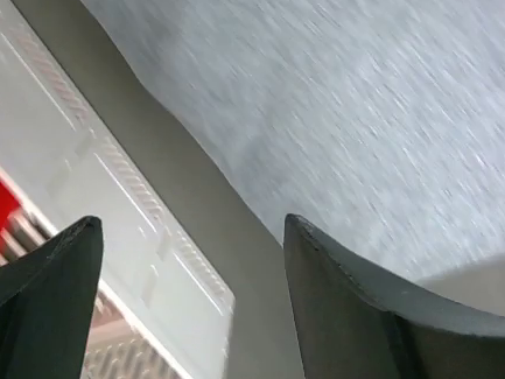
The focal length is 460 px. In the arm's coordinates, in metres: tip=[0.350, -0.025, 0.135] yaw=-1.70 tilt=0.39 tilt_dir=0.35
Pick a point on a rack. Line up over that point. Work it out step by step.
Rack: pixel (43, 155)
Spot straight below the gripper: (235, 91)
Gap right in the picture ≈ -0.087 m
Gap up in the picture ≈ -0.014 m
Picture right, in the arm's axes = (cos(yaw), sin(yaw)) = (cos(-1.70), sin(-1.70)) = (-0.129, -0.992)
Picture up, in the arm's axes = (-sin(yaw), cos(yaw)) = (0.992, -0.129)
Move = gap right × picture right + gap up × picture up = -0.087 × (-0.129, -0.992) + (-0.014) × (0.992, -0.129) = (-0.003, 0.088) m
Goal = tip + move = (0.350, -0.025) + (-0.003, 0.088) = (0.347, 0.063) m
Distance to move = √((-0.003)² + 0.088²) = 0.088 m
Lined up to begin with (within 0.02 m)? 0.088 ≥ 0.02, so no
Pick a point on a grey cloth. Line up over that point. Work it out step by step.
Grey cloth: pixel (369, 62)
Spot straight below the gripper: (235, 91)
Gap right in the picture ≈ 0.068 m
Gap up in the picture ≈ 0.020 m
Picture right, in the arm's axes = (cos(yaw), sin(yaw)) = (cos(-1.70), sin(-1.70)) = (-0.129, -0.992)
Picture up, in the arm's axes = (-sin(yaw), cos(yaw)) = (0.992, -0.129)
Move = gap right × picture right + gap up × picture up = 0.068 × (-0.129, -0.992) + 0.020 × (0.992, -0.129) = (0.011, -0.070) m
Goal = tip + move = (0.350, -0.025) + (0.011, -0.070) = (0.361, -0.095) m
Distance to move = √(0.011² + (-0.070)²) = 0.071 m
Lined up to begin with (within 0.02 m)? 0.071 ≥ 0.02, so no
